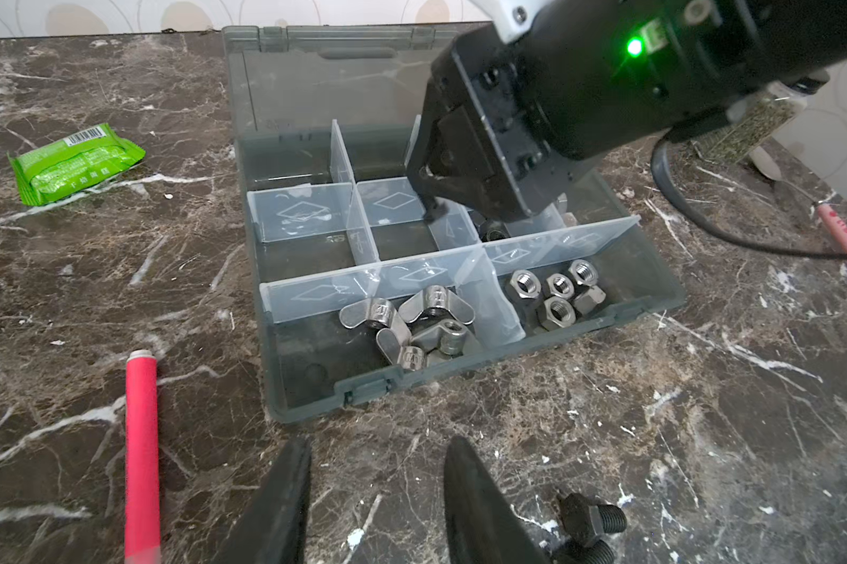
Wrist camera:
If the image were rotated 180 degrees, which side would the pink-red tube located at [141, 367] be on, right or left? right
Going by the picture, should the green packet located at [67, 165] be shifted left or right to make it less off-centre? right
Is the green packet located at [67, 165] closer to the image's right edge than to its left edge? no
